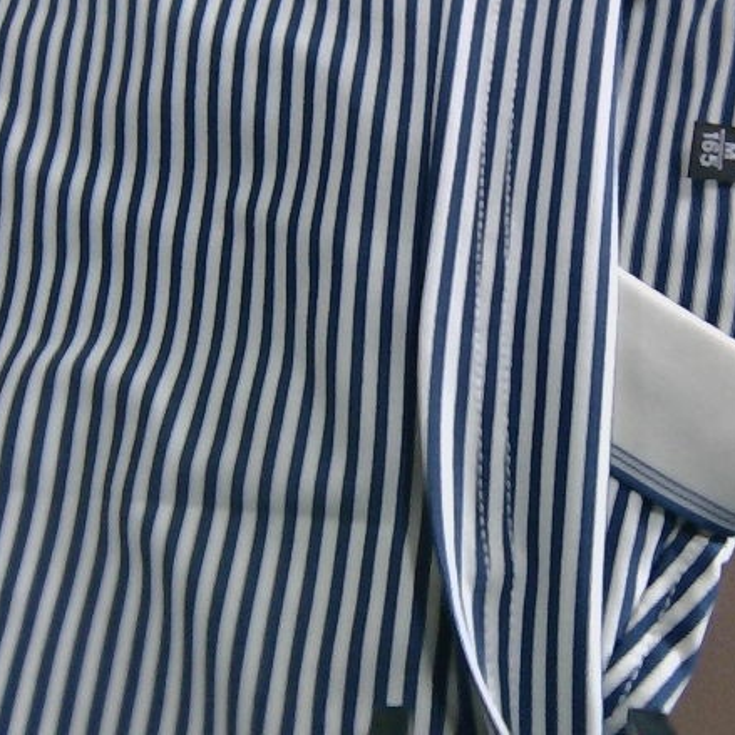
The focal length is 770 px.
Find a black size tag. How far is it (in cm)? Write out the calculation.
Pixel: (720, 148)
Opposite edges: (716, 179), (722, 126)
Span in the image = √((722 - 716)² + (179 - 126)²) = 53 px
Real span ≈ 1.3 cm
Depth = focal length · real span / span in the image = 770 · 1.3 / 53 = 18.9 cm
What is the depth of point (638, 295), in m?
0.178
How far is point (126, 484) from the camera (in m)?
0.177
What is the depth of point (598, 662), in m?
0.156
